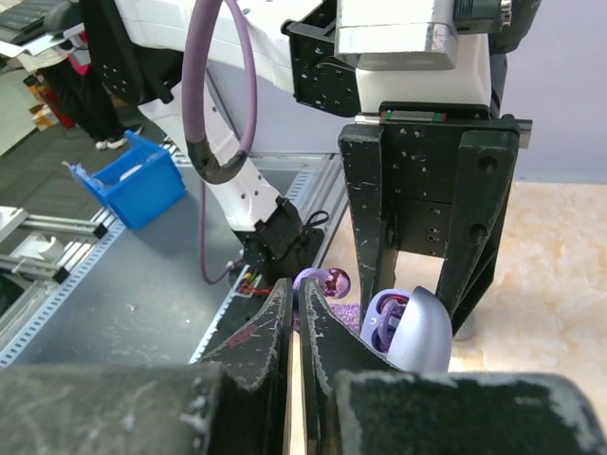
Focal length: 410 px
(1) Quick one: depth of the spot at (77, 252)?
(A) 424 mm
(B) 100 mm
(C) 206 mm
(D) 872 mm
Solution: (D)
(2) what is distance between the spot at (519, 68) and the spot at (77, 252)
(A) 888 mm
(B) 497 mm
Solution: (A)
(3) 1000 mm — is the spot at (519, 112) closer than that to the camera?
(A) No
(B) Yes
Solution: (B)
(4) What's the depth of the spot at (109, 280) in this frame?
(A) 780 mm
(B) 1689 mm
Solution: (A)
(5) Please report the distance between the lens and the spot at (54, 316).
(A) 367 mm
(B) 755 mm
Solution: (B)
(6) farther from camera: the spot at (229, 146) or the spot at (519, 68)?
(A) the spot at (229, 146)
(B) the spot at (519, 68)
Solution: (B)
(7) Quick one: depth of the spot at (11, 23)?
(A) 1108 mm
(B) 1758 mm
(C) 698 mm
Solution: (C)
